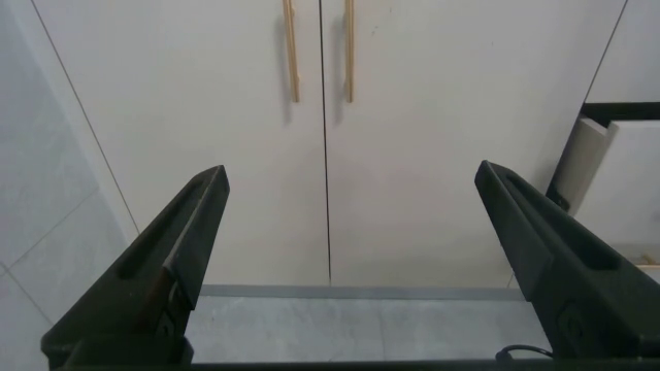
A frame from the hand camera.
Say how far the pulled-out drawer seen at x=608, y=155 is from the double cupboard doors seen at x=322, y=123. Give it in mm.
That's roughly 468 millimetres.
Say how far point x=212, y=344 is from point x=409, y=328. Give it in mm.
That's roughly 468 millimetres.
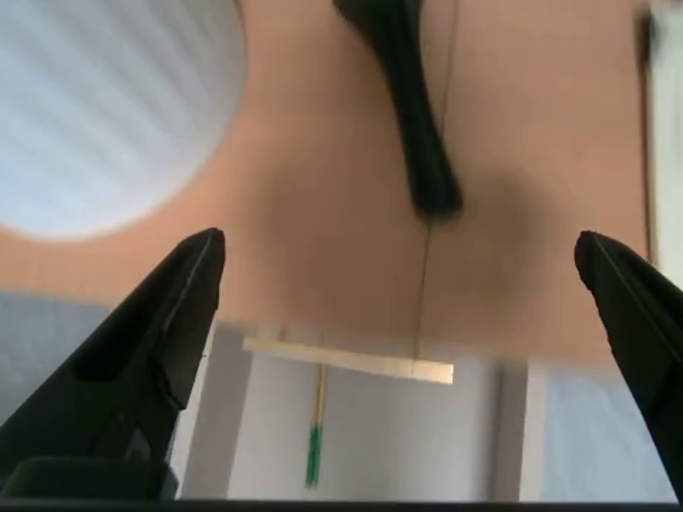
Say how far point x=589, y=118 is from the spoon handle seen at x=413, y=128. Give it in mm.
That's roughly 87 millimetres.
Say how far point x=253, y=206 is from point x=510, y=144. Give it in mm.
That's roughly 130 millimetres.
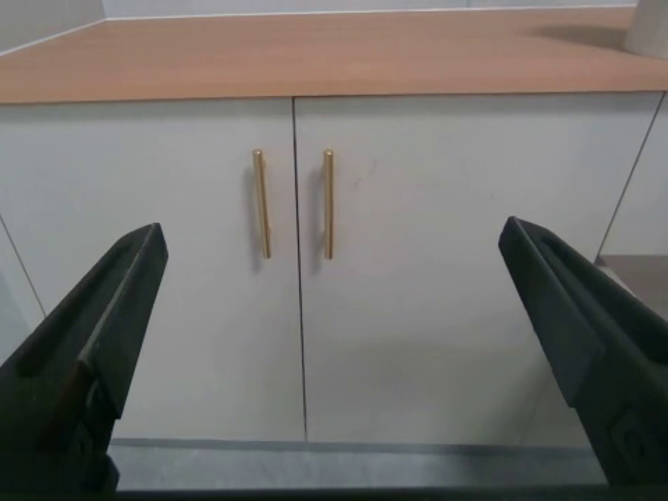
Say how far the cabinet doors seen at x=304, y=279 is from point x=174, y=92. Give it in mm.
That's roughly 296 millimetres.
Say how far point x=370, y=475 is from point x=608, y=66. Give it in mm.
That's roughly 805 millimetres.
